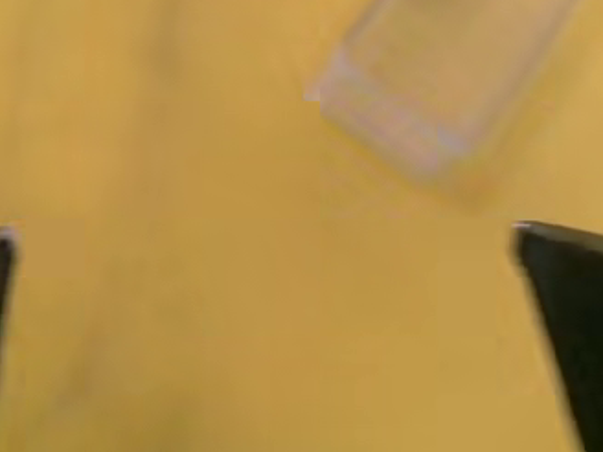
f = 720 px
viewer distance to pixel (223, 37) (cm) ... 16.5
farther object (pixel (271, 43) | pixel (129, 342)) ... pixel (271, 43)
measured distance pixel (131, 182) to pixel (409, 105) (cm) ... 6.7
depth reading for pixel (409, 105) (cm) ... 17.2
depth excess of pixel (548, 87) over pixel (68, 90) (cm) ... 2.9
camera-to-pixel (131, 182) distance (cm) ... 15.0
Distance (pixel (548, 87), pixel (223, 37)) (cm) ... 8.0
est. distance pixel (129, 342) to pixel (271, 43) (cm) ... 7.7
